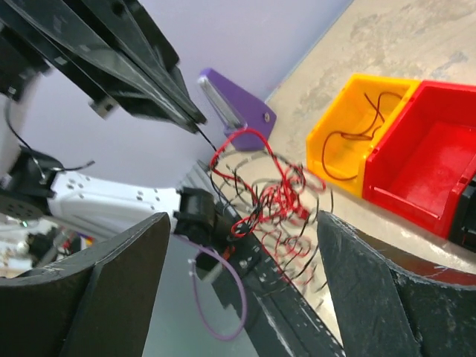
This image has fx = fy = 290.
### To keep a napkin apart from the yellow bin seen at [341, 141], which side of the photo, left or right, should it be placed on?
Left

### On which side should I place a label so it stays clear of the red tray seen at [420, 167], right or left?
Left

